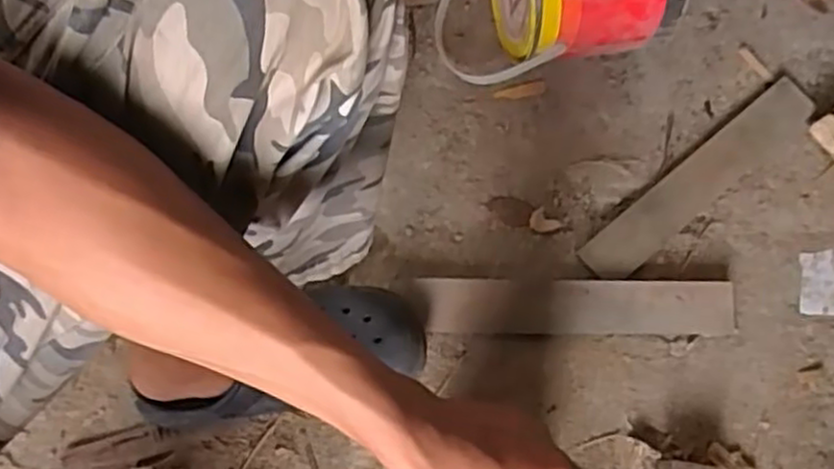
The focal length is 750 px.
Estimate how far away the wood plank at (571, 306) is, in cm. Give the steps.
Edges: (416, 306), (735, 308)
Real span ≈ 31.6 cm
Span in the image = sqrt((735 - 416)^2 + (308 - 306)^2) = 319 px
Distance = focal length * real span / span in the image = 750 * 31.6 / 319 = 74.3 cm
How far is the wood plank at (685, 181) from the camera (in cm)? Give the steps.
Edges: (594, 274), (805, 93)
Real span ≈ 29.9 cm
Span in the image = sqrt((805 - 594)^2 + (274 - 93)^2) = 278 px
Distance = focal length * real span / span in the image = 750 * 29.9 / 278 = 80.7 cm
